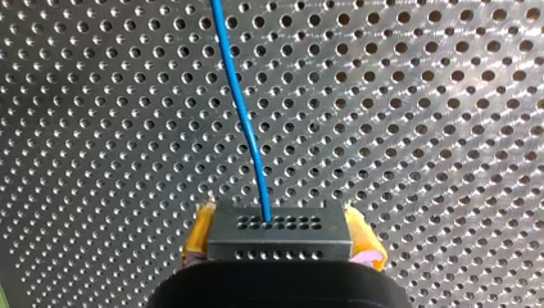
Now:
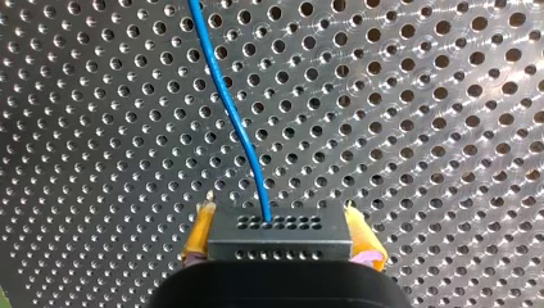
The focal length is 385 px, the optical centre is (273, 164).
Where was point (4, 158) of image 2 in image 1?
[5, 150]
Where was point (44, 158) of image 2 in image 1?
[43, 152]
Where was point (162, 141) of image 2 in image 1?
[153, 147]
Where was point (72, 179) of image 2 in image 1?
[68, 173]
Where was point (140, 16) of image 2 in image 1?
[142, 39]
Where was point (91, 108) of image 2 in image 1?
[91, 113]
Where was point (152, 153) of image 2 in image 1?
[143, 156]
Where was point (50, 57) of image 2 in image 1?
[56, 65]
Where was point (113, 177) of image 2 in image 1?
[106, 174]
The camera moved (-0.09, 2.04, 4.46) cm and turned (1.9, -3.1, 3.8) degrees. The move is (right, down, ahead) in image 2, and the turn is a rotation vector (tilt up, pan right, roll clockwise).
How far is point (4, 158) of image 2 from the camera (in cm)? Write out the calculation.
Same point in image 1: (5, 150)
Lens distortion: small
Corrected for the turn = (5, 150) rotated by (-1.9, 3.1, -3.8) degrees = (35, 180)
Parallax in x = 35 − 4 = 31 px
Pixels from centre = 35 − 273 = -238 px
Depth = (focal length × move right − pixels from centre × move ahead) / parallax = (385 × (-0.09) − (-238) × 4.46) / 31 = (-34.65 − (-1061.48)) / 31 = 1026.83 / 31 = 33.1 cm
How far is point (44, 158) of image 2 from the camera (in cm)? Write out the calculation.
Same point in image 1: (43, 152)
Lens distortion: small
Corrected for the turn = (43, 152) rotated by (-1.9, 3.1, -3.8) degrees = (70, 179)
Parallax in x = 70 − 44 = 26 px
Pixels from centre = 70 − 273 = -203 px
Depth = (focal length × move right − pixels from centre × move ahead) / parallax = (385 × (-0.09) − (-203) × 4.46) / 26 = (-34.65 − (-905.38)) / 26 = 870.73 / 26 = 33.5 cm
